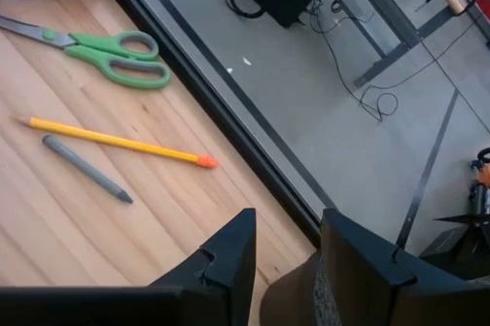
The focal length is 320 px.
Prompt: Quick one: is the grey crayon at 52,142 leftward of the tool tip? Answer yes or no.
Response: Yes.

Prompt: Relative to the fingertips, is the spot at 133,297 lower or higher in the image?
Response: Lower.

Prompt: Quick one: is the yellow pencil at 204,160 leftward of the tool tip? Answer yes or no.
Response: Yes.

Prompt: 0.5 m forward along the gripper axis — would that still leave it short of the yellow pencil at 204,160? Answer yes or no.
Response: No.

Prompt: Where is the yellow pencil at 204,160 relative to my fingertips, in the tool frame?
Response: Left 0.073 m, down 0.057 m, forward 0.226 m.

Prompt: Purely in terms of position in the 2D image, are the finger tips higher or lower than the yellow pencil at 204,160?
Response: Lower.

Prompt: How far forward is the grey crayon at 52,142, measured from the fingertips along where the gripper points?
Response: About 0.157 m.

